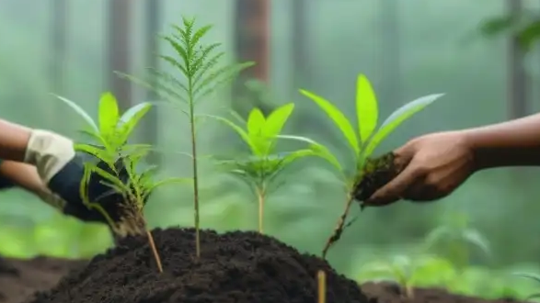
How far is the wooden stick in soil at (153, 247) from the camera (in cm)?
167.0
